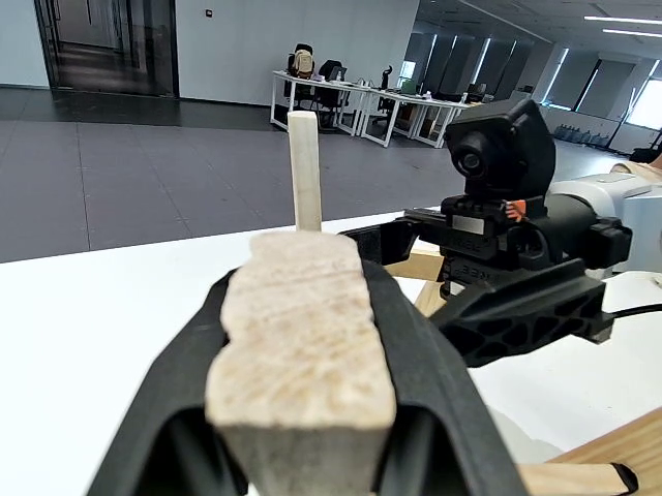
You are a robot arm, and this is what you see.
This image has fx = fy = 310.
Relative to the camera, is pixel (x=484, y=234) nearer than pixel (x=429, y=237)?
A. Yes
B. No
A
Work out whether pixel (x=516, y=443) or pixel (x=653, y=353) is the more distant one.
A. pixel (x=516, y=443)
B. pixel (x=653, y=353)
B
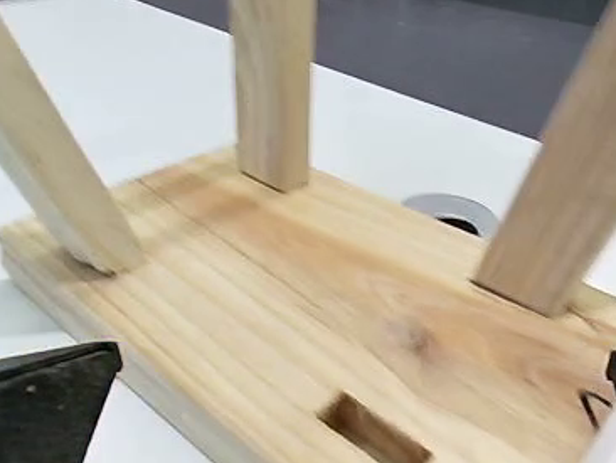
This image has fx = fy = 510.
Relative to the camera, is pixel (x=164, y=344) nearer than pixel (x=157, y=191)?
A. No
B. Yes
B
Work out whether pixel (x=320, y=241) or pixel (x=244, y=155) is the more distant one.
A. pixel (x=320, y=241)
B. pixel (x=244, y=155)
B
